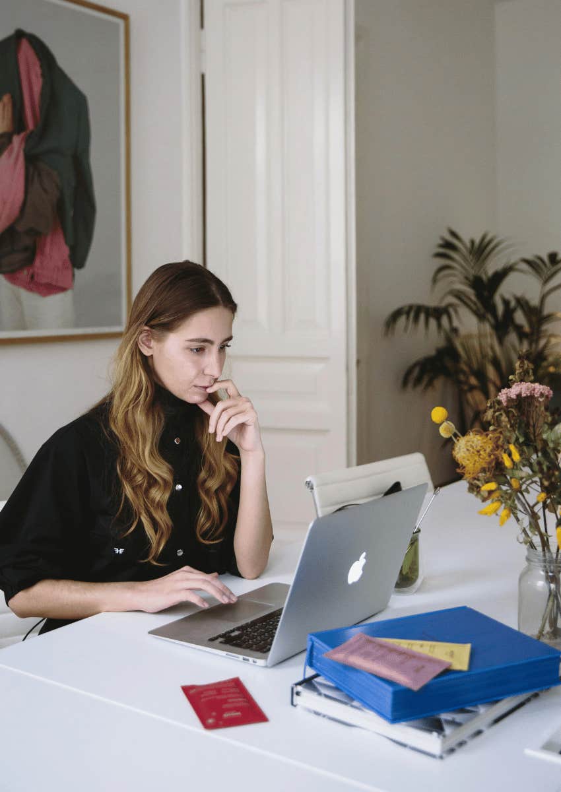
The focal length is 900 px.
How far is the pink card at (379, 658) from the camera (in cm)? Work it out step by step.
Edge pixels: (324, 654), (448, 668)
Physical size: about 14.6 cm
Size in the image = sqrt((448 - 324)^2 + (668 - 654)^2) = 125 px
Distance = focal length * physical size / size in the image = 900 * 14.6 / 125 = 105.1 cm
